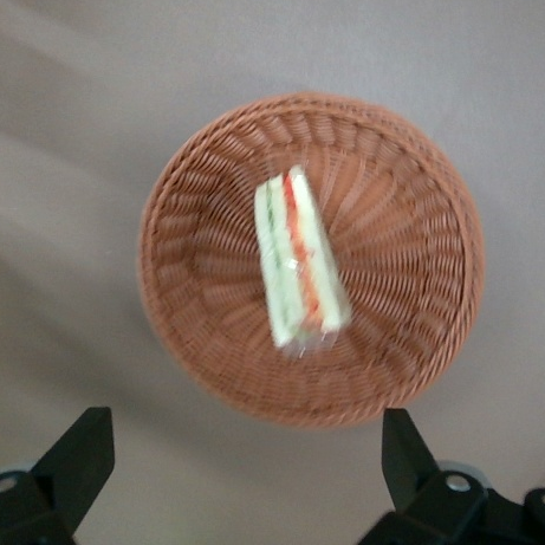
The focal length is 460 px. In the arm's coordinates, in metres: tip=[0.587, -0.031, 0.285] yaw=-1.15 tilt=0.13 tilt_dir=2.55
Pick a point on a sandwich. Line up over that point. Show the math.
Sandwich: pixel (297, 263)
Where the gripper would land: (295, 280)
Offset right in the picture ≈ 0.000 m
Offset up in the picture ≈ 0.011 m
Picture right, in the arm's axes = (cos(yaw), sin(yaw)) = (cos(-1.15), sin(-1.15)) = (0.408, -0.913)
Picture up, in the arm's axes = (-sin(yaw), cos(yaw)) = (0.913, 0.408)
Move = offset right × picture right + offset up × picture up = 0.000 × (0.408, -0.913) + 0.011 × (0.913, 0.408) = (0.010, 0.004) m
Target = tip + move = (0.587, -0.031) + (0.010, 0.004) = (0.597, -0.027) m
Distance to move = √(0.010² + 0.004²) = 0.011 m
Lined up already (within 0.02 m)? 0.011 < 0.02, so yes
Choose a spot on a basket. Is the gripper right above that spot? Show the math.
Basket: pixel (425, 333)
Where the gripper would land: (295, 280)
Offset right in the picture ≈ 0.110 m
Offset up in the picture ≈ -0.068 m
Picture right, in the arm's axes = (cos(yaw), sin(yaw)) = (cos(-1.15), sin(-1.15)) = (0.408, -0.913)
Picture up, in the arm's axes = (-sin(yaw), cos(yaw)) = (0.913, 0.408)
Move = offset right × picture right + offset up × picture up = 0.110 × (0.408, -0.913) + (-0.068) × (0.913, 0.408) = (-0.017, -0.128) m
Target = tip + move = (0.587, -0.031) + (-0.017, -0.128) = (0.570, -0.159) m
Distance to move = √((-0.017)² + (-0.128)²) = 0.129 m
Lined up (within 0.02 m)? 0.129 ≥ 0.02, so no
